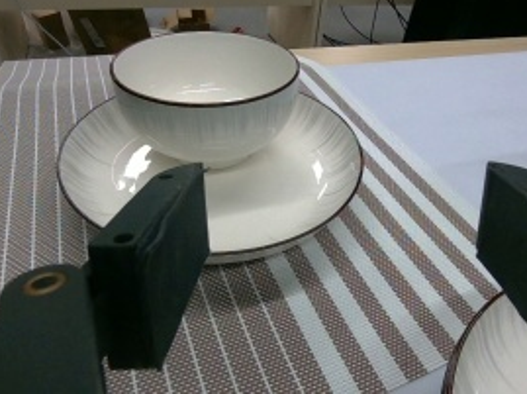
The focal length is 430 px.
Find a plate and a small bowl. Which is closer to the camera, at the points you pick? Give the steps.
Plate: pixel (277, 195), depth: about 27.3 cm
Small bowl: pixel (204, 83), depth: about 30.9 cm
Depths: 27.3 < 30.9
Closer to the camera: plate
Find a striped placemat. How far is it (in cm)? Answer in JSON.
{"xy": [339, 316], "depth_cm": 21.4}
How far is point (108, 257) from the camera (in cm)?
6.4
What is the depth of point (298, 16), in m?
1.939
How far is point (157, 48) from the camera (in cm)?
29.1
